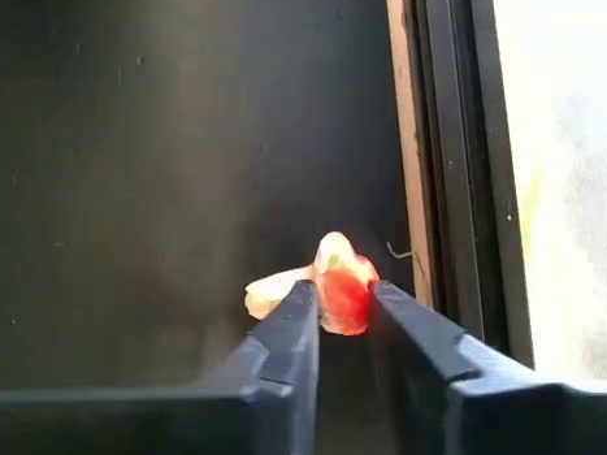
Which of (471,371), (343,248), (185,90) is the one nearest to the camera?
(471,371)

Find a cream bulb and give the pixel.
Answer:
[273,293]

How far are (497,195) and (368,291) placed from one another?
0.152 ft

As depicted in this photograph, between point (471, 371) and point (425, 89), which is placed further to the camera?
point (425, 89)

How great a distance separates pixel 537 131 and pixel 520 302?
0.191ft

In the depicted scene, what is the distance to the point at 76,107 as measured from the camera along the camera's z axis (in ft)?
0.43

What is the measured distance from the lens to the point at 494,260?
11.5 cm

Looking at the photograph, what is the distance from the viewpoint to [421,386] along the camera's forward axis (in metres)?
0.07

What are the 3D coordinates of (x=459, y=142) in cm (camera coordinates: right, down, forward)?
(4.3, -2.4, 11.6)

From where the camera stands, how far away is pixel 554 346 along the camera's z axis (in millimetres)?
128

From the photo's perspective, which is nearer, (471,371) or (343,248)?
(471,371)

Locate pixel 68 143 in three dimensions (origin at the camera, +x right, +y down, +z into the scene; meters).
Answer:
(-0.072, -0.026, 0.130)

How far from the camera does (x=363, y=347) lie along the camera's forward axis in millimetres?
128

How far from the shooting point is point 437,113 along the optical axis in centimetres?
11.9

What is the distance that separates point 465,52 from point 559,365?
0.322ft

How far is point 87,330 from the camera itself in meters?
0.13

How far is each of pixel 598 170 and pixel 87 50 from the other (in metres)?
0.17

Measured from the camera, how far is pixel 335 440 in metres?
0.13
